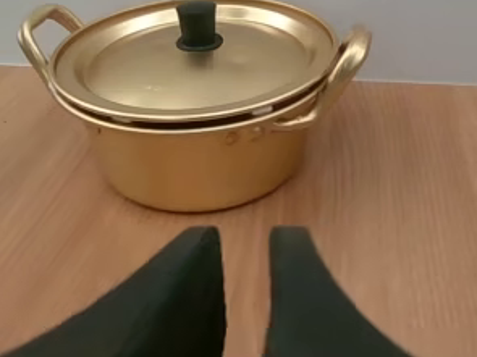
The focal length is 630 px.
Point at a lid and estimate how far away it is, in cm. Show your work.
Location: (227, 55)
Opposite edges: (52, 69), (335, 50)
Size in pixels = √((335 − 52)² + (69 − 50)²) = 284 px
Physical size ≈ 16.1 cm
Distance = focal length × physical size ÷ size in pixels = 630 × 16.1 ÷ 284 = 35.7 cm
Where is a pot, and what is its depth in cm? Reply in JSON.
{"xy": [198, 96], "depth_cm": 32.8}
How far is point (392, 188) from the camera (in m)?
0.381
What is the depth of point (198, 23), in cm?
35.8
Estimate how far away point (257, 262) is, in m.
0.326
